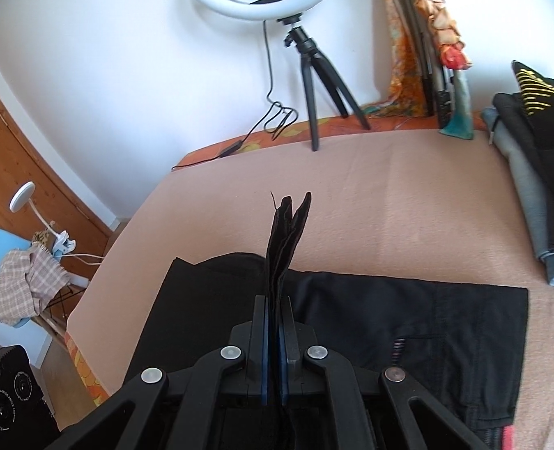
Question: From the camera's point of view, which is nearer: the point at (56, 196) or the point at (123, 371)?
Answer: The point at (123, 371)

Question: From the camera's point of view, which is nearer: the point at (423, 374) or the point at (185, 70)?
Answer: The point at (423, 374)

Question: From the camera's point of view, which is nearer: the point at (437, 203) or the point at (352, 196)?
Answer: The point at (437, 203)

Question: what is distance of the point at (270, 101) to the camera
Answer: Roughly 495 mm

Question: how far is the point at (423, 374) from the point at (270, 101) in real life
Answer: Roughly 529 mm

